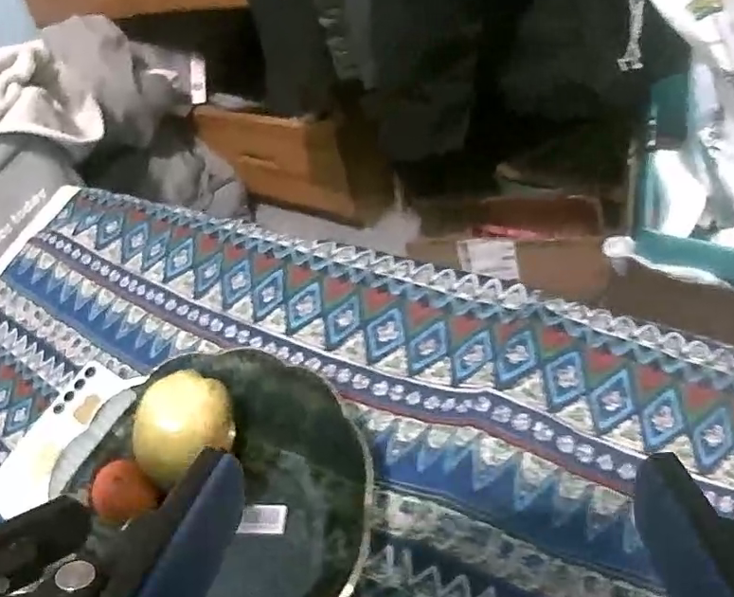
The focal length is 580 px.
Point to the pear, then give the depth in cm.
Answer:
(182, 420), 36.0 cm

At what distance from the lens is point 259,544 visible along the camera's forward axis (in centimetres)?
35.0

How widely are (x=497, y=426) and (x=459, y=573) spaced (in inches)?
3.63

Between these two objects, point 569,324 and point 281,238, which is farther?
point 281,238

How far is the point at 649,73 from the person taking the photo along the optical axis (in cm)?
53.4

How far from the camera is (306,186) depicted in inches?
38.84

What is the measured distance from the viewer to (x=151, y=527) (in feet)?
0.286

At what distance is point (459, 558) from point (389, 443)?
97 millimetres

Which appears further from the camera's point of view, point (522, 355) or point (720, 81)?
point (720, 81)

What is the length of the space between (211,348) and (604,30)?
0.469 meters

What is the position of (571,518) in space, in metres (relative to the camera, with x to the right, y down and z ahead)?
(0.116, 0.129, 0.308)

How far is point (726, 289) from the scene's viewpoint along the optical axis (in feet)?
1.482

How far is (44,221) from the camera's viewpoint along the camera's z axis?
60.4cm

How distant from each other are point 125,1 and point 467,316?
846 millimetres

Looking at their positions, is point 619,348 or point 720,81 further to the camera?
point 720,81

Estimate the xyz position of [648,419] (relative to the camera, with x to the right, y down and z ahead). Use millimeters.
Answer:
(176, 77, 332)

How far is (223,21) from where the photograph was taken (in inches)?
38.20

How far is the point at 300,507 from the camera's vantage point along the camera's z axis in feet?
1.183

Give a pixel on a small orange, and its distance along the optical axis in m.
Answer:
[125,488], 0.356 m
